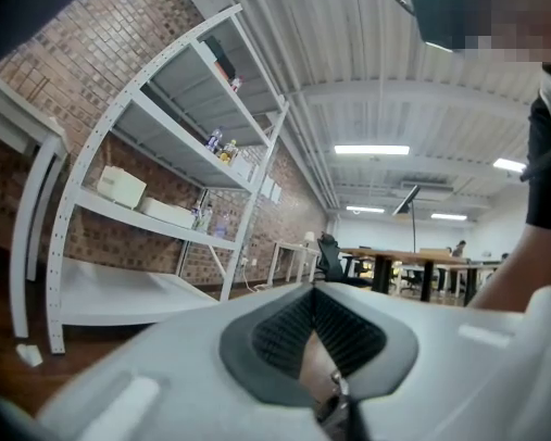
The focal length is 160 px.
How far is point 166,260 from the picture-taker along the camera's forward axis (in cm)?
125.7

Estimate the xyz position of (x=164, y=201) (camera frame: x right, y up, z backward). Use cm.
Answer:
(-88.9, 13.5, -121.2)

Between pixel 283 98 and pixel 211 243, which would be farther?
pixel 283 98

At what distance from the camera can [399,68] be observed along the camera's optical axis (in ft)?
3.80

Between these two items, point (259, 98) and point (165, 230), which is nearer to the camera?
point (165, 230)

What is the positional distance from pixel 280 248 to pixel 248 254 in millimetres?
880

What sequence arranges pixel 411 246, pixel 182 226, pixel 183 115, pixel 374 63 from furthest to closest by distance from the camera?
pixel 411 246 → pixel 374 63 → pixel 183 115 → pixel 182 226

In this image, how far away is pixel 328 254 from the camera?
2.12 metres

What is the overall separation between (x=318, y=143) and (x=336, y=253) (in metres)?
2.07

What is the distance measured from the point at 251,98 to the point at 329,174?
3151 millimetres

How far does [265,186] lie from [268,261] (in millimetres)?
1229

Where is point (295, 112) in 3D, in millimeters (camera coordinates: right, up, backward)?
(268, 1708, -2256)

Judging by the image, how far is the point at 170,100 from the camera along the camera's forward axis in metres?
0.98

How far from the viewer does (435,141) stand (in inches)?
76.00

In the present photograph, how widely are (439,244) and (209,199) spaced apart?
6067 millimetres

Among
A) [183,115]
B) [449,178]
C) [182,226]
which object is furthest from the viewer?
[449,178]

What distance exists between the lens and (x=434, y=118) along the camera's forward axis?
5.128 ft

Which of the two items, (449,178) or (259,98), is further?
(449,178)

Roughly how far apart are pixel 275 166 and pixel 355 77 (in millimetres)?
1786

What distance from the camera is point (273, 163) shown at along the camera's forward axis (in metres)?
2.49

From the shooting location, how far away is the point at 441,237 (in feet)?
11.73

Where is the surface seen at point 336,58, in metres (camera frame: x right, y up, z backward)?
(0.697, 2.053, -1.402)

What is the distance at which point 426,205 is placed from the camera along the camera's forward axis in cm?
366.2
